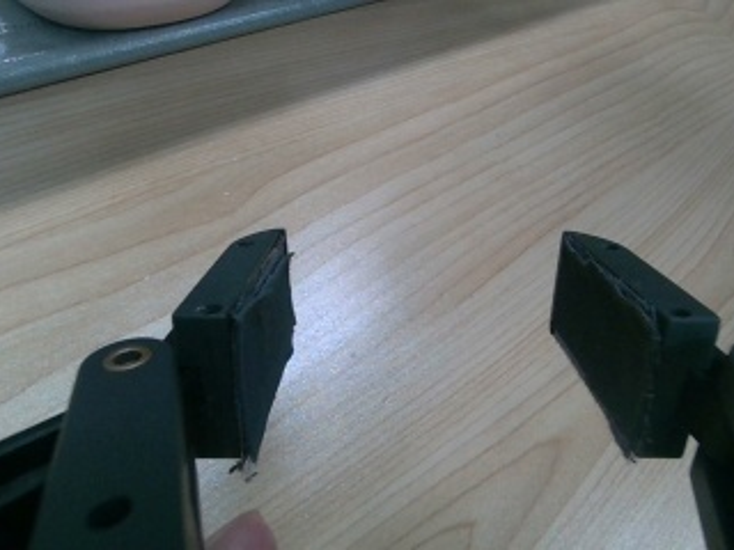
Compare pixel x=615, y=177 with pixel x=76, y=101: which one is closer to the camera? pixel x=76, y=101
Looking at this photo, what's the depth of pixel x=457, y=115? 21.9 cm
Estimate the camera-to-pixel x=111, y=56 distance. 18.5 cm
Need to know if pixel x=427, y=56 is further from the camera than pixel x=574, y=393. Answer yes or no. yes
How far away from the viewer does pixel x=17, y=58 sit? 17.5 cm
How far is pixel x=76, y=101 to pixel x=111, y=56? 2.2 cm
